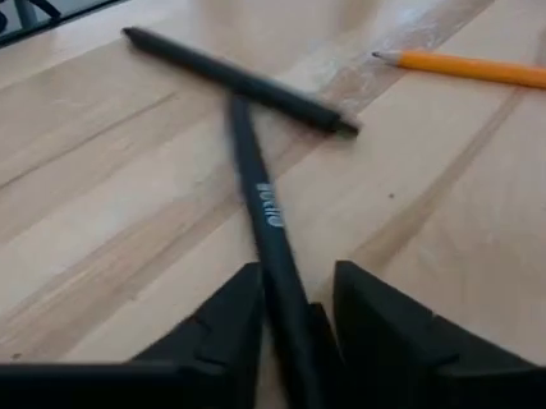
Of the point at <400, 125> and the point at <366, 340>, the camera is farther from the point at <400, 125>.
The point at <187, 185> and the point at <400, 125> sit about eight centimetres from each other.
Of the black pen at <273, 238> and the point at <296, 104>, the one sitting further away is the point at <296, 104>.
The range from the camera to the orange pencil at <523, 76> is sixteen centimetres.
